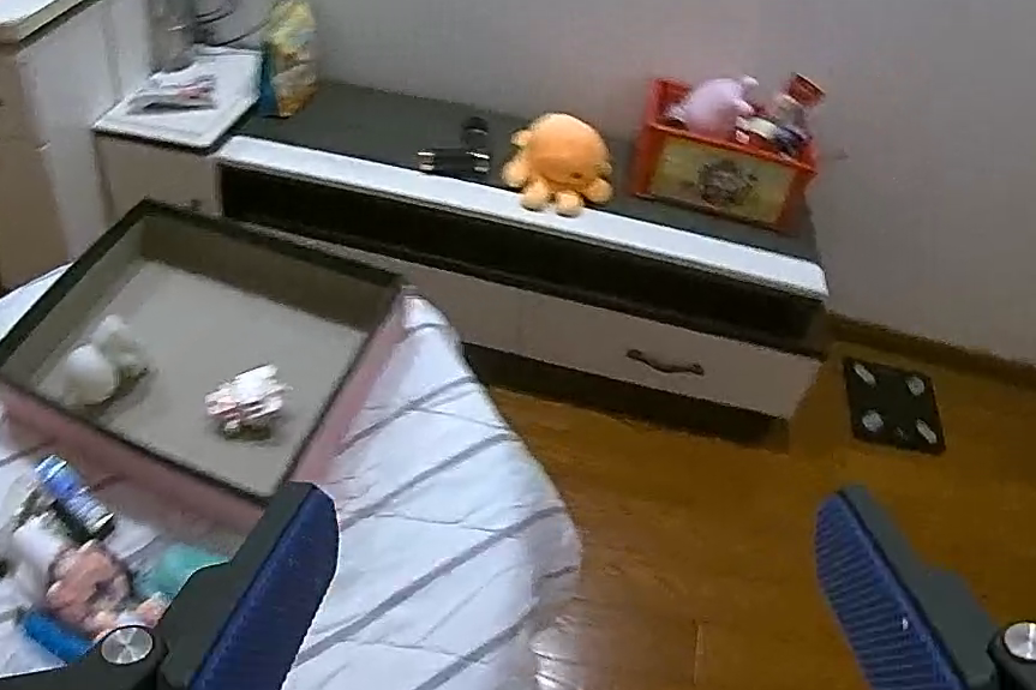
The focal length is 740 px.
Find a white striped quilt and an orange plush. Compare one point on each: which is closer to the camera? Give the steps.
White striped quilt: at (395, 623), depth ≈ 43.0 cm
Orange plush: at (560, 161), depth ≈ 129.5 cm
Depths: 43.0 < 129.5
Answer: white striped quilt
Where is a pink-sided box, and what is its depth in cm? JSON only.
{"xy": [335, 431], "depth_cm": 50.0}
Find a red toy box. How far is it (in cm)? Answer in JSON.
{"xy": [725, 173], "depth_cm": 135.5}
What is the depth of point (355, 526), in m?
0.478
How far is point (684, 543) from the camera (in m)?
1.310
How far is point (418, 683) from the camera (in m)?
0.404
